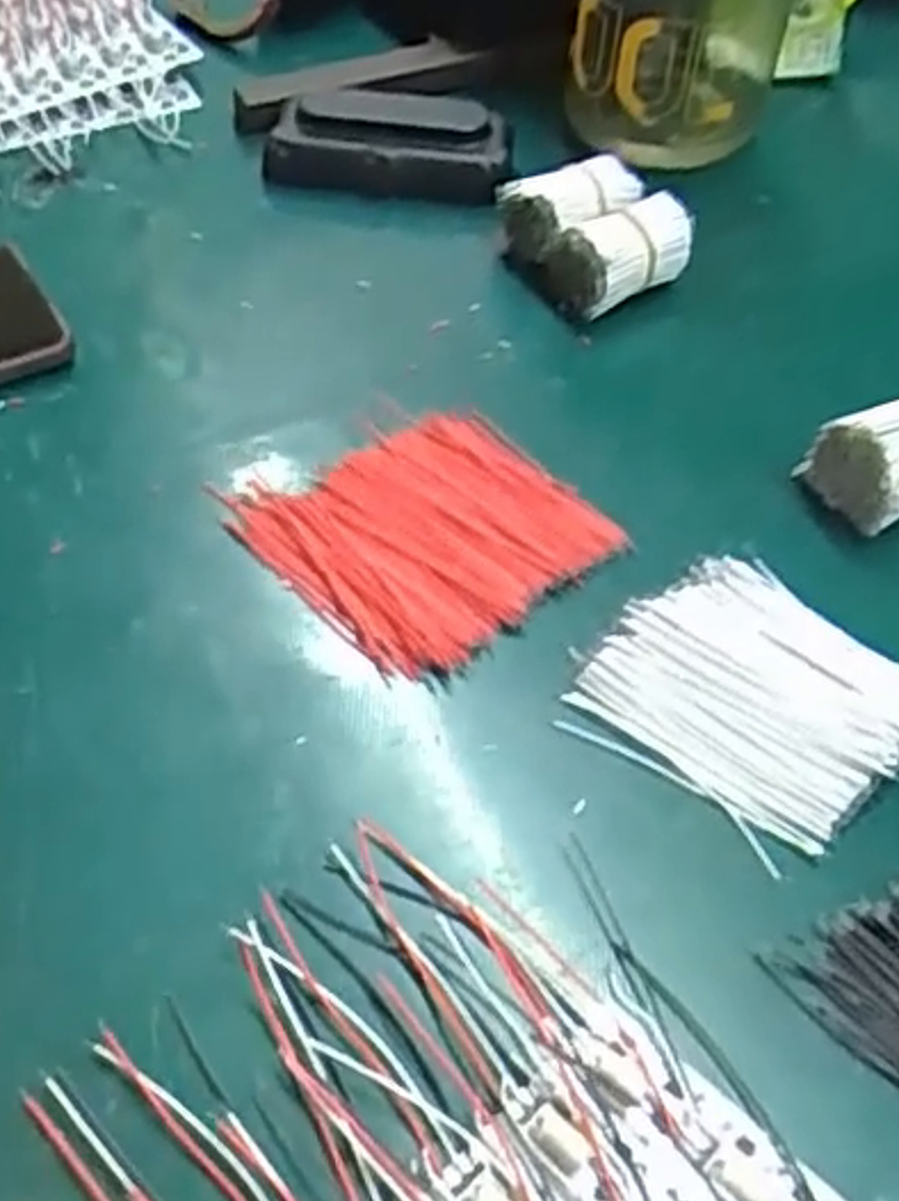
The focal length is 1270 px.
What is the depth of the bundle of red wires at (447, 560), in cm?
42.9
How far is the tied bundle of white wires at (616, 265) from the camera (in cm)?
50.3
